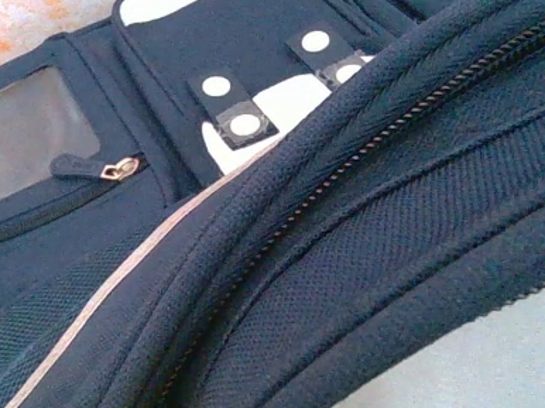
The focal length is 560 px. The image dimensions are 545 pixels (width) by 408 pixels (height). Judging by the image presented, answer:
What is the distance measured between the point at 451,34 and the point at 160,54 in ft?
0.835

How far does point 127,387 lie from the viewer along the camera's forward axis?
7.8cm

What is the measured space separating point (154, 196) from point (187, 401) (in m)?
0.189

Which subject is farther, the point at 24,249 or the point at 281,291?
the point at 24,249

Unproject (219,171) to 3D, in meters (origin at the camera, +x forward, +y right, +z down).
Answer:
(0.262, -0.025, -0.015)

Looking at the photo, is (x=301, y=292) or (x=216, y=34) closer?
(x=301, y=292)

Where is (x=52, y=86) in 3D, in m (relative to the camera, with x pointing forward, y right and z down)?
(0.308, -0.126, -0.067)

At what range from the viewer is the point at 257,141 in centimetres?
27.2

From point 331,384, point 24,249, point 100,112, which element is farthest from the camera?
point 100,112

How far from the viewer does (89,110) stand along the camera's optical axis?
0.294 m

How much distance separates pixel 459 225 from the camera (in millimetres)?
65

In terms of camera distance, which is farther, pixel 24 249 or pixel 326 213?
pixel 24 249

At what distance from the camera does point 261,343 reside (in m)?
0.070

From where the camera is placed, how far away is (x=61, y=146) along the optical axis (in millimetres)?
282

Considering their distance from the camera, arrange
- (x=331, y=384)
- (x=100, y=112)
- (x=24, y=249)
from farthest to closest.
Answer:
(x=100, y=112)
(x=24, y=249)
(x=331, y=384)

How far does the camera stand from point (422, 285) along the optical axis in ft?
0.207

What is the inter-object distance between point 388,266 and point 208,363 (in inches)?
1.12

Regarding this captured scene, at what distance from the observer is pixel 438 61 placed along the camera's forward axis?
76mm

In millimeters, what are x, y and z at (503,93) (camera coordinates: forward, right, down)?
(75, 29, -14)

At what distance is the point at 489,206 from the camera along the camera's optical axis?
6.5cm

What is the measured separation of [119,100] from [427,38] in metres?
0.244

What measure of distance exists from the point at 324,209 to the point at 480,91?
0.025 meters

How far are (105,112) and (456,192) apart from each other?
25.5 cm
